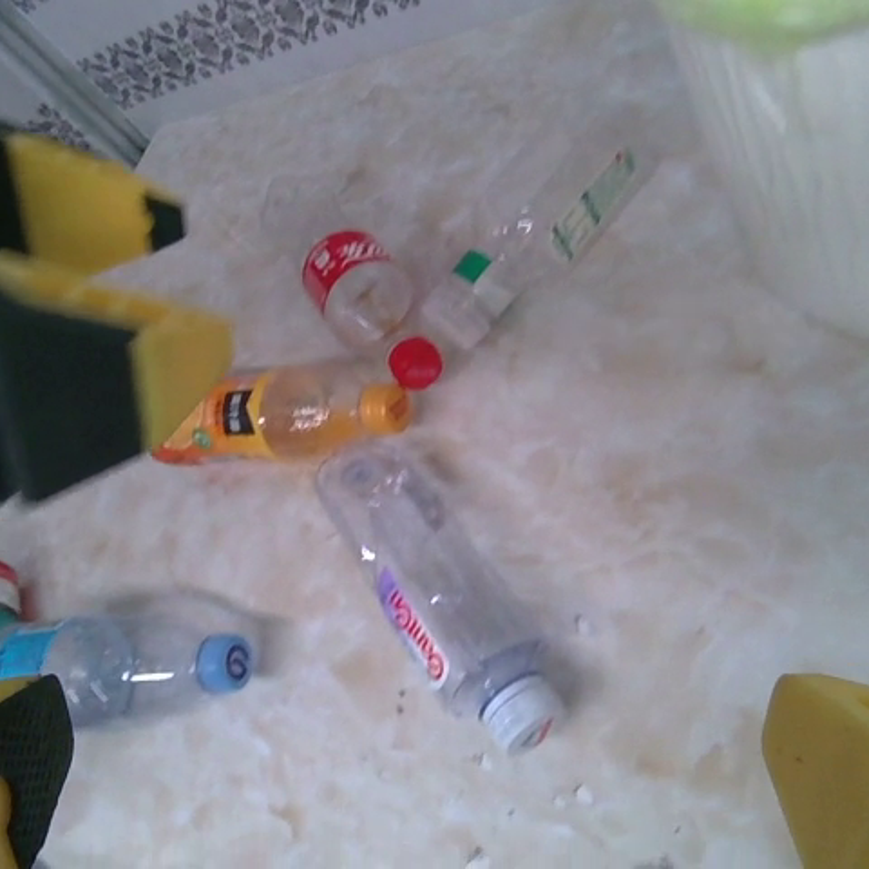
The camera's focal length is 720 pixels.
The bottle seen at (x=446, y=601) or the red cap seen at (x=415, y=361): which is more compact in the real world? The red cap.
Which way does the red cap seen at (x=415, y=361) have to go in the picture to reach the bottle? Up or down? Down.
